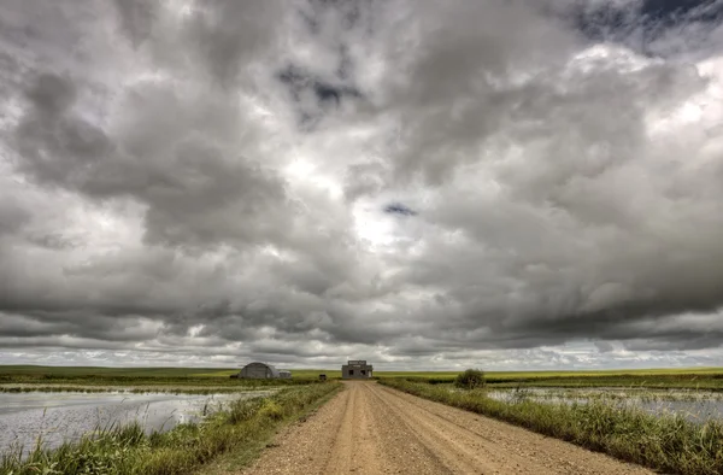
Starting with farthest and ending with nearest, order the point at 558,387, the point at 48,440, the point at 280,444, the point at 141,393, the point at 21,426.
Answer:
the point at 558,387 → the point at 141,393 → the point at 21,426 → the point at 48,440 → the point at 280,444

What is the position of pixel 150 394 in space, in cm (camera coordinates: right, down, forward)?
(-2752, 2047, 5816)

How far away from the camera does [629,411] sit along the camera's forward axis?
18.2 metres

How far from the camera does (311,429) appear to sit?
21125mm

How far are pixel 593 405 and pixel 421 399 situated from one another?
23.9 m

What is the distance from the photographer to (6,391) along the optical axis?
58812mm

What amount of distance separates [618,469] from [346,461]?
7.93 meters

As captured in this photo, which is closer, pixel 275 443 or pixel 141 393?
pixel 275 443

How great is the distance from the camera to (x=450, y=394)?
3888cm

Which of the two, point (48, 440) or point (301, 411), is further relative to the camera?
point (301, 411)

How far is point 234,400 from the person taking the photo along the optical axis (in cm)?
4312

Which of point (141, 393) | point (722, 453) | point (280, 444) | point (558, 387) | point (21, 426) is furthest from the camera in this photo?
point (558, 387)

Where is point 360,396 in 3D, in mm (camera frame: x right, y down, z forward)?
(-66, 17366, 48969)

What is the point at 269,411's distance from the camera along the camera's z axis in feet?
83.5

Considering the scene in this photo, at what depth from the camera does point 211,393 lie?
61156mm

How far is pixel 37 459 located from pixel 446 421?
1769 centimetres

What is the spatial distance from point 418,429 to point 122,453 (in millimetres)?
11963

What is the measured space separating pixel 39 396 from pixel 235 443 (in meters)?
48.4

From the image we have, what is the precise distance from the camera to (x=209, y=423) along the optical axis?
2238cm

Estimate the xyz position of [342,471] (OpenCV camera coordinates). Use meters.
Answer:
(-0.51, 6.37, 12.14)

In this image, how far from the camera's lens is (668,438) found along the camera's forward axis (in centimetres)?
1472

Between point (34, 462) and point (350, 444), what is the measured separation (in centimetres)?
968

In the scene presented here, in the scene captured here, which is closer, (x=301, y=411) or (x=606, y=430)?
(x=606, y=430)
